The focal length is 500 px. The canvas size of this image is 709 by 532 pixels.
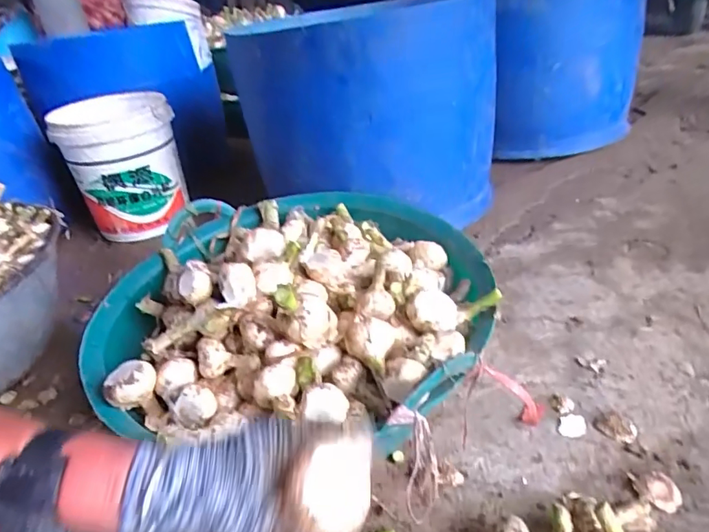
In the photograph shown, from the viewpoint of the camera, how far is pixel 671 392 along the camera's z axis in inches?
27.83

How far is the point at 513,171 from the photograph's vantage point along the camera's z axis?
147.0cm

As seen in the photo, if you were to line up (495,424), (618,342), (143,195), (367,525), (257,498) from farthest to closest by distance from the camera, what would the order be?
(143,195) > (618,342) > (495,424) > (367,525) > (257,498)

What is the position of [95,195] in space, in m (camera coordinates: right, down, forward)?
(-0.658, -0.180, 1.259)

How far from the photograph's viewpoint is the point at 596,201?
1.26 meters

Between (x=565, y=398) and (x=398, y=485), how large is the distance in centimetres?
27.5

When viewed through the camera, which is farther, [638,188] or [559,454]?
[638,188]

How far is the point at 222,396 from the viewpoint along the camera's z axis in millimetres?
589

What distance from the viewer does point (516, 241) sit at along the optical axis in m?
1.11

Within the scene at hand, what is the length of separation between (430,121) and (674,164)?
808mm

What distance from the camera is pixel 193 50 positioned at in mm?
1599

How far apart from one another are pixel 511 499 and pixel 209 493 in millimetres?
444

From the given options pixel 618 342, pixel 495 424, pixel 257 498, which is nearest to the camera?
pixel 257 498

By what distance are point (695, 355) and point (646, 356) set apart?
0.07m

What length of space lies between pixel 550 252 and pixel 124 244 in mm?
1119

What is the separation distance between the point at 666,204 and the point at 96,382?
4.185ft

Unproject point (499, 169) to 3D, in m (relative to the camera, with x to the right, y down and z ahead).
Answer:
(0.429, -0.285, 1.473)

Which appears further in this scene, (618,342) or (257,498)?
(618,342)

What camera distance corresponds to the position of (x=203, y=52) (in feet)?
5.50

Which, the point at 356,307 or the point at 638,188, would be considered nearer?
the point at 356,307

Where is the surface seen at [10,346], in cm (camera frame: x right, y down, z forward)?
(-58.7, 13.8, 84.7)

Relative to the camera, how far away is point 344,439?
31.0cm

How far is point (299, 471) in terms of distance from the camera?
0.29 meters
